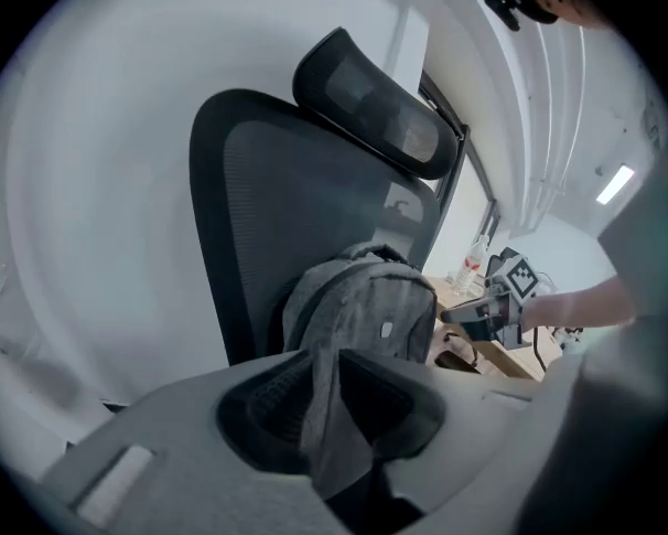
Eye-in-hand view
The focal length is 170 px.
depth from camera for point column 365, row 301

18.4 centimetres.

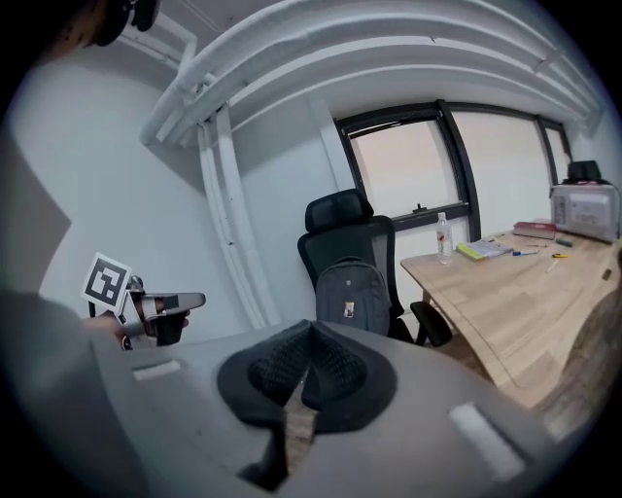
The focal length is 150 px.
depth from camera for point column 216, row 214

81.1 centimetres.

